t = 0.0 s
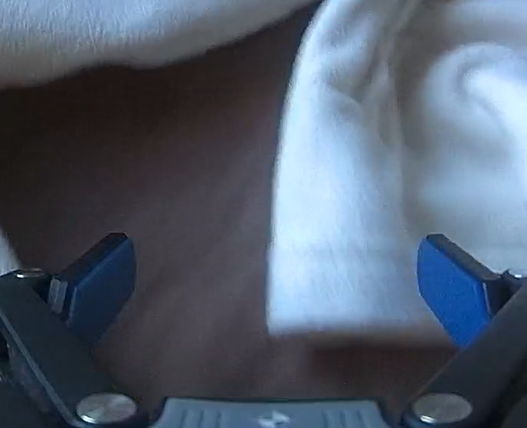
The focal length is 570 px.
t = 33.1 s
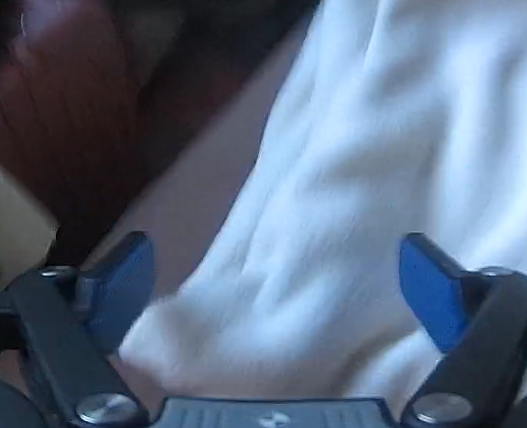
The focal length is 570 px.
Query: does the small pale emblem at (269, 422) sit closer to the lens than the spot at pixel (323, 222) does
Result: yep
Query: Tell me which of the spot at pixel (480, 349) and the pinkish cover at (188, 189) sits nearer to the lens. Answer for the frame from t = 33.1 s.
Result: the spot at pixel (480, 349)
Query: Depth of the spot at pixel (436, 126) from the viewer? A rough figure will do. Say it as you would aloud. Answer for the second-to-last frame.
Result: twenty-one centimetres
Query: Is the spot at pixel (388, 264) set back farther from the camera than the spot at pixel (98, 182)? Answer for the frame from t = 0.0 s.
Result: nope
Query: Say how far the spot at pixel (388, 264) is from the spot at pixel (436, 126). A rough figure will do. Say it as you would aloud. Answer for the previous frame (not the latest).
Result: seven centimetres
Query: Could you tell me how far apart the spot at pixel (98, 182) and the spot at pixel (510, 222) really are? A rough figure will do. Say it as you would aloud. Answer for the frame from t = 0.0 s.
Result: fifteen centimetres
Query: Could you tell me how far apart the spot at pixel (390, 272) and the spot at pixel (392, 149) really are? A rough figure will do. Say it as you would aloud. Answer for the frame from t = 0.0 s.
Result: five centimetres
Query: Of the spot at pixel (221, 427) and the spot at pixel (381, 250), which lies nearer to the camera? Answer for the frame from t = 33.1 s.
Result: the spot at pixel (221, 427)
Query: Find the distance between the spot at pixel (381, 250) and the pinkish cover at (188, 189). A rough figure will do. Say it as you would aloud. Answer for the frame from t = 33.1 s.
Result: thirteen centimetres
